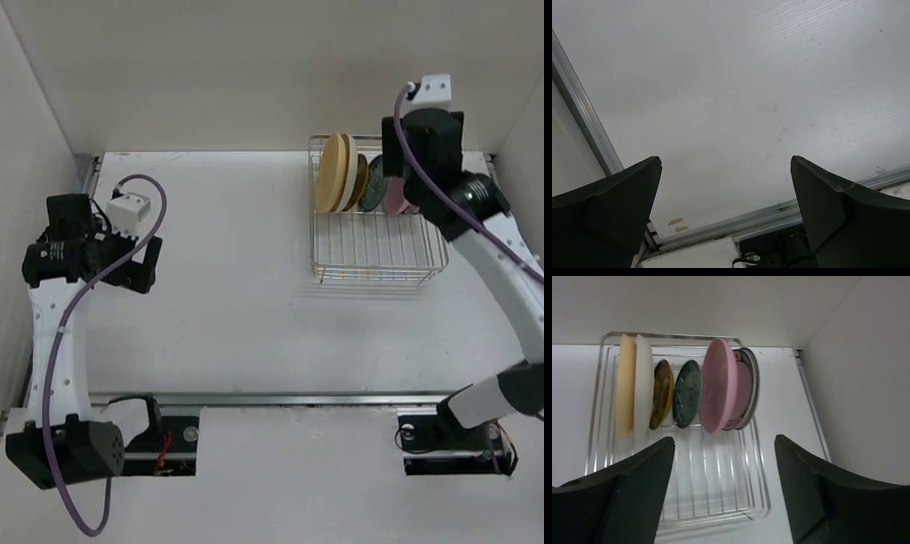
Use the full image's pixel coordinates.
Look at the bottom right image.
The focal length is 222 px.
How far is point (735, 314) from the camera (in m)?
0.545
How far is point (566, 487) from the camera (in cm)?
6.9
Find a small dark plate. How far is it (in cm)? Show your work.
Location: (662, 394)
Opposite edges: (659, 425), (665, 359)
Apparent size = √((665 − 659)² + (425 − 359)²) = 66 px
Actual size ≈ 12.9 cm
Depth = focal length × actual size ÷ apparent size = 222 × 12.9 ÷ 66 = 43.4 cm
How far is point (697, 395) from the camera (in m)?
0.425
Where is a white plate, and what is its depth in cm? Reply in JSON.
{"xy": [642, 382], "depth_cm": 35.0}
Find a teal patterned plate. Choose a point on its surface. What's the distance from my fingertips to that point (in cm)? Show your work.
Where the fingertips would meet: at (724, 440), depth ≈ 14.9 cm
Teal patterned plate: at (687, 393), depth ≈ 45.7 cm
Ahead = object depth − fingertip depth = 45.7 − 14.9 = 30.8 cm
Right of the fingertips ≈ -8.7 cm
Down from the fingertips ≈ -5.7 cm
Total distance = √(ahead² + right² + down²) = √(30.8² + (-8.7)² + (-5.7)²) = 32.5 cm
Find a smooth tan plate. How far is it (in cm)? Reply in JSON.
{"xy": [625, 393], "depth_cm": 33.7}
